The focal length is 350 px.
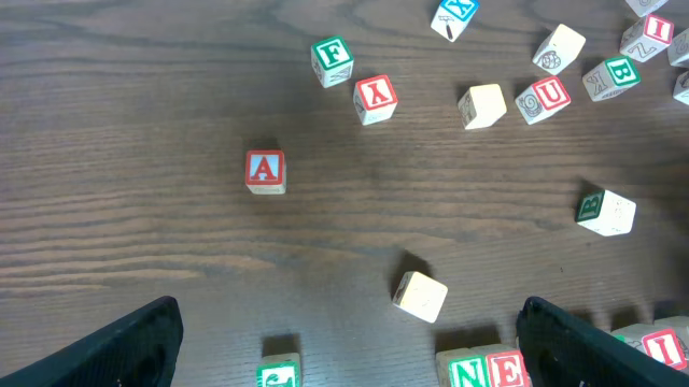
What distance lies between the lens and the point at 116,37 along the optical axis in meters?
0.337

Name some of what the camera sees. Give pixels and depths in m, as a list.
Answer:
- cube [266,170]: 0.285 m

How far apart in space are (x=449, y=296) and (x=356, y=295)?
81 millimetres

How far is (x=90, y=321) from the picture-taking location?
275mm

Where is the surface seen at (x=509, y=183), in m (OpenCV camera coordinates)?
(0.156, -0.010, 0.334)

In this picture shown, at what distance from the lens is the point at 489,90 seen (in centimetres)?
32.0

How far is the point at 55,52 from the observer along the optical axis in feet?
1.077

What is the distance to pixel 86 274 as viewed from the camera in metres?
0.283

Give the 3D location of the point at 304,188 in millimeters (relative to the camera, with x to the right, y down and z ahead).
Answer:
(-38, -5, 316)

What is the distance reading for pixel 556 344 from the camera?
0.075 metres

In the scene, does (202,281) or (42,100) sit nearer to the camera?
(202,281)

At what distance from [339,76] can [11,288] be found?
32.5 centimetres

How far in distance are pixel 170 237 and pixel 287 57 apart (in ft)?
0.662

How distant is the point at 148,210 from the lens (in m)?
0.300

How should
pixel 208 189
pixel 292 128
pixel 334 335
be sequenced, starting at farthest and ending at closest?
pixel 292 128 → pixel 208 189 → pixel 334 335

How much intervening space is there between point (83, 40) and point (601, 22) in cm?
54.7

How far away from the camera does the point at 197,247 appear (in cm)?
29.6

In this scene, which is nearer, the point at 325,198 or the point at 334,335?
the point at 334,335
